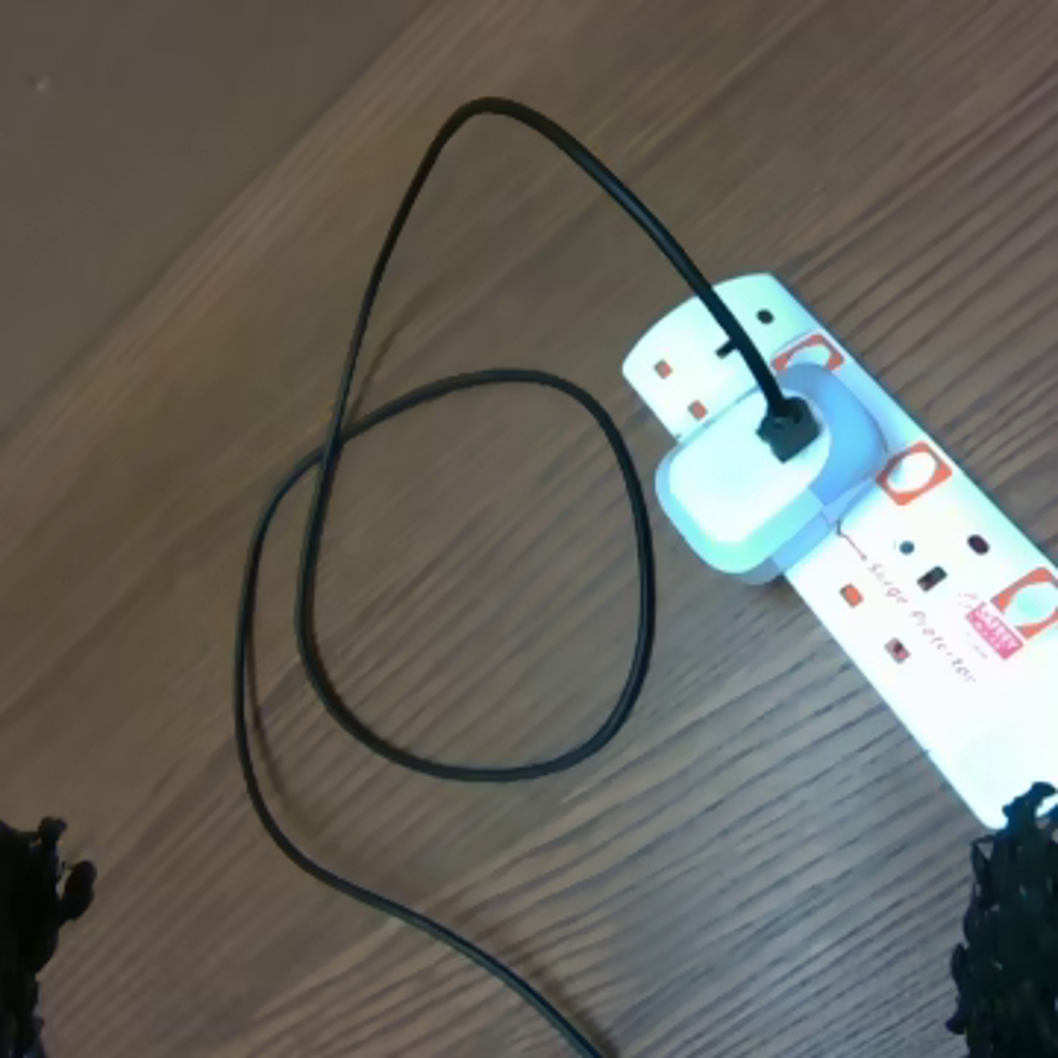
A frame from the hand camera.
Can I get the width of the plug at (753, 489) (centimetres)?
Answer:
6.8cm
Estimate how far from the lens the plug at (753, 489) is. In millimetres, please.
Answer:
298mm
